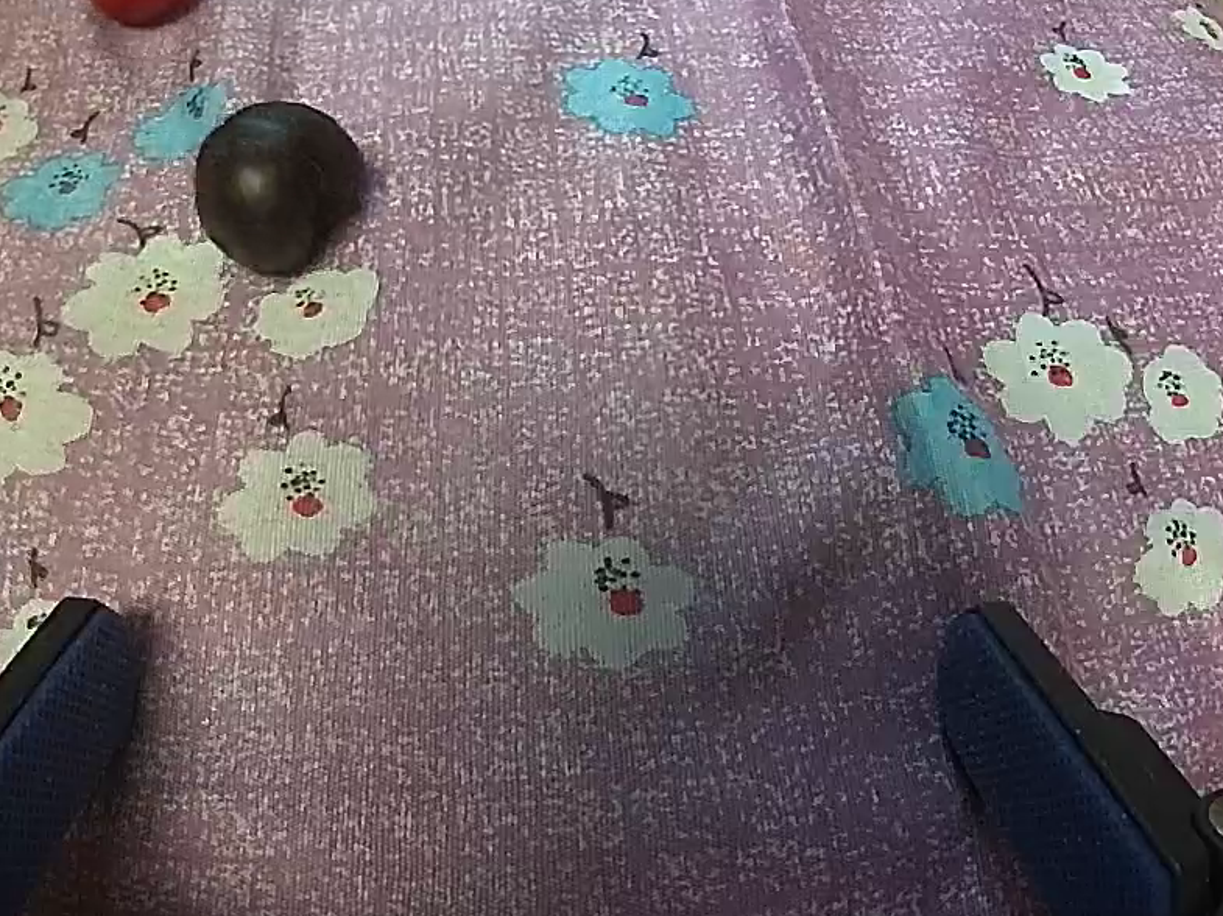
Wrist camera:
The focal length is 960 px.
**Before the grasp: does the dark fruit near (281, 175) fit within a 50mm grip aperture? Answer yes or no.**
Yes

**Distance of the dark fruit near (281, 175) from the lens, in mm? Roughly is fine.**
134mm

